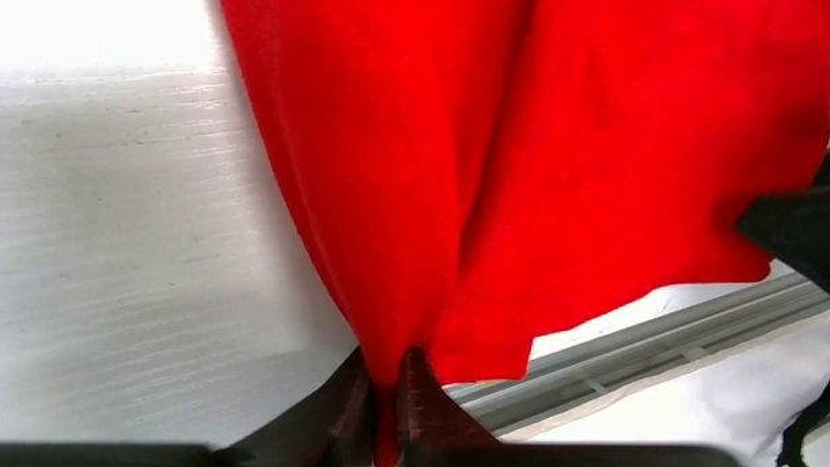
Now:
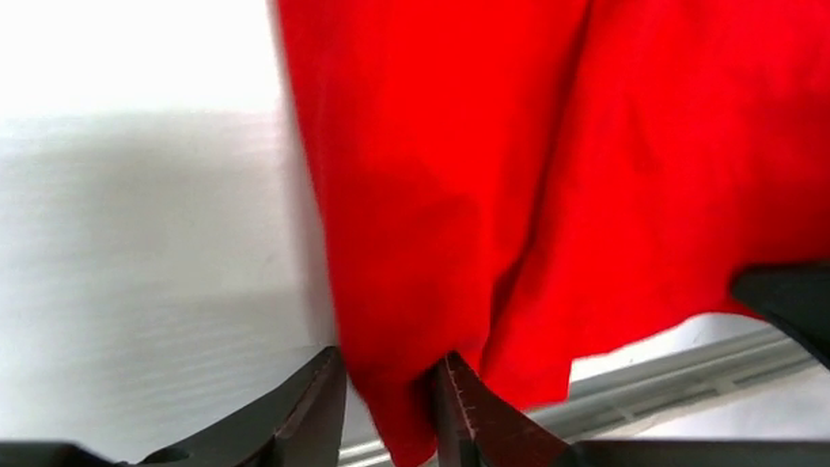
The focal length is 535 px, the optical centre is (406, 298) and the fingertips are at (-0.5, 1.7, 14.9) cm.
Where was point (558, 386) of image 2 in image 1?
[516, 366]
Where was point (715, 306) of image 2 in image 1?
[682, 273]
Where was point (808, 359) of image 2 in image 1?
[773, 319]
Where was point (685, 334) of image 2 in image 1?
[653, 301]
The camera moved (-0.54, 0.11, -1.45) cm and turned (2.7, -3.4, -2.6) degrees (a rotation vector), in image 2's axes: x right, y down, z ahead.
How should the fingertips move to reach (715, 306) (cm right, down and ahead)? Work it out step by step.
In image 1: (682, 273)
Lens distortion: small, but the parallax is too slight for a reliable depth
Depth ~ 20.0 cm
Right of the camera = (x - centre x) * depth / focal length = (715 - 406) * 20.0 / 535 = 11.6 cm
Down from the camera = (y - centre y) * depth / focal length = (306 - 298) * 20.0 / 535 = 0.3 cm
Offset = (right, down, depth) - fingertips = (11.6, 0.3, 20.0) - (-0.5, 1.7, 14.9) = (12.1, -1.4, 5.1) cm
Between the fingers? no
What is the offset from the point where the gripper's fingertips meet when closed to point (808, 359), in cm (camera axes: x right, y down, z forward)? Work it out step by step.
In image 1: (773, 319)
Lens distortion: small, but the parallax is too slight for a reliable depth
Depth ~ 27.1 cm
Right of the camera ~ 20.7 cm
Down from the camera ~ 3.1 cm
Offset = (right, down, depth) - fingertips = (20.7, 3.1, 27.1) - (-0.5, 1.7, 14.9) = (21.2, 1.4, 12.2) cm
Between the fingers? no
